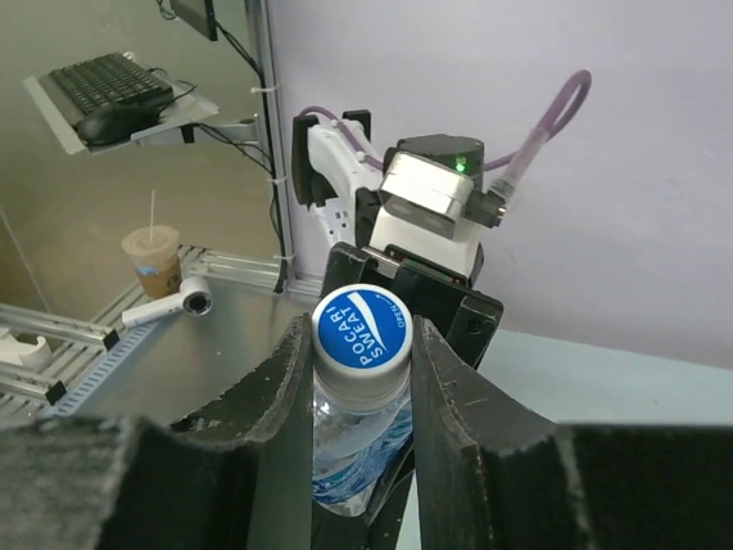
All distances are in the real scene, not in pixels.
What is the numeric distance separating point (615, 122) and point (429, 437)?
73.6 centimetres

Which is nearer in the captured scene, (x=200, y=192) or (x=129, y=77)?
(x=129, y=77)

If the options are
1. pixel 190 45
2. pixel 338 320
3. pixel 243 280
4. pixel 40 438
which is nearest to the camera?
pixel 40 438

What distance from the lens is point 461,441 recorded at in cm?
6.2

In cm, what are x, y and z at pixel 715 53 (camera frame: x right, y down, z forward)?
(44.2, -28.0, 62.0)

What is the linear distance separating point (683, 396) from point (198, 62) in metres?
0.96

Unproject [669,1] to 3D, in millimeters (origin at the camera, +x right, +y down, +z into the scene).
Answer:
(374, -337, 604)

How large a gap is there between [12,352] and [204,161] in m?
0.48

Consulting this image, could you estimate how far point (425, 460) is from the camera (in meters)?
0.10

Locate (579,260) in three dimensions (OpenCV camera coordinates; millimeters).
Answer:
(357, -25, 834)

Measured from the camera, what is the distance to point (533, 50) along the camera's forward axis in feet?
2.23

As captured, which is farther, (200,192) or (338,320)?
(200,192)

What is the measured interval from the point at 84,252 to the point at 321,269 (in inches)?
34.96

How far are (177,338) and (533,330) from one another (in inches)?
25.41

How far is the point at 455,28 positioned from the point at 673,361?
632mm

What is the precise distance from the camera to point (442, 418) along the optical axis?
0.08 meters

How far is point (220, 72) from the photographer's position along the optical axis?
0.85m

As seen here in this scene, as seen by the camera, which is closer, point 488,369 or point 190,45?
point 488,369

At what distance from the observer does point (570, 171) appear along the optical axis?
75.7 centimetres

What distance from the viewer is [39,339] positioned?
2.787 feet

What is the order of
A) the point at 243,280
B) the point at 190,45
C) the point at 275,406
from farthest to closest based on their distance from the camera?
the point at 243,280 > the point at 190,45 > the point at 275,406

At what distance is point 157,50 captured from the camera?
92.8 cm

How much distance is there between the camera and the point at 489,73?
2.338 feet
